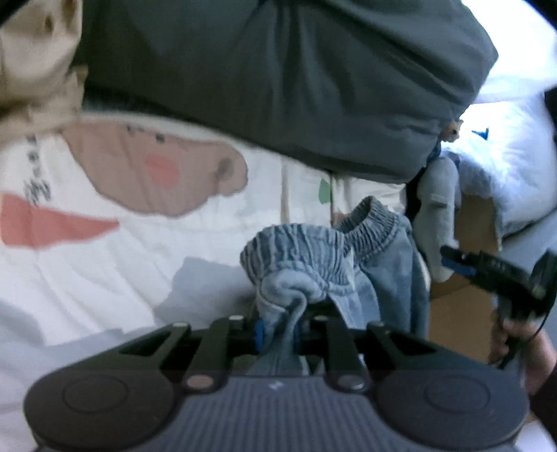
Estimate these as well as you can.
**Question:** Checking: how far is the spot at pixel (237, 237) from my camera right now?
(A) 34 millimetres
(B) 66 millimetres
(C) 246 millimetres
(D) 128 millimetres
**Answer:** C

**Question:** how far the spot at pixel (157, 51) from the spot at pixel (308, 138)
(A) 132 millimetres
(B) 228 millimetres
**Answer:** B

**Question:** Work out how much farther the spot at pixel (375, 206) lies from the camera than the spot at pixel (208, 362) does.
(A) 173 millimetres
(B) 287 millimetres
**Answer:** B

